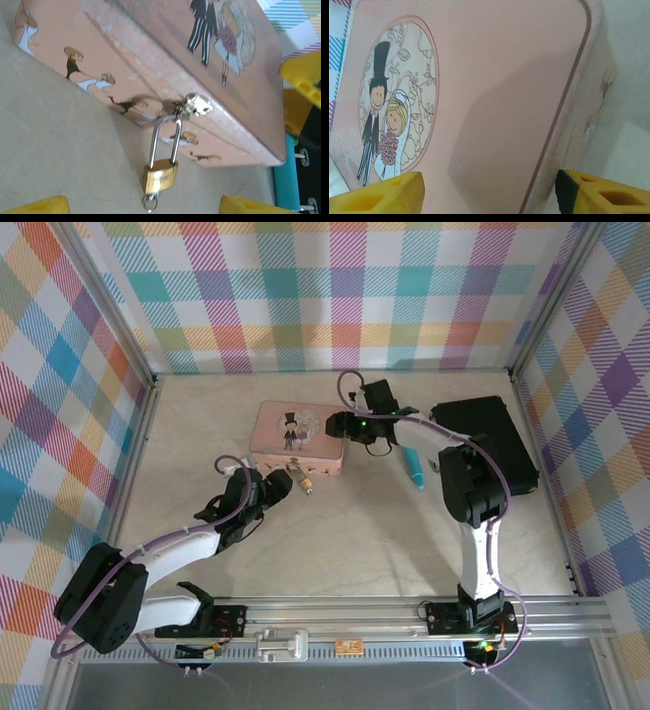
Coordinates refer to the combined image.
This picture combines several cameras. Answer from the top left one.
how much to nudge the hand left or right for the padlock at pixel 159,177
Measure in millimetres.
Looks like 14 millimetres right.
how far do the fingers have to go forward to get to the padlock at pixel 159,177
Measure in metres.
It's 0.073 metres.
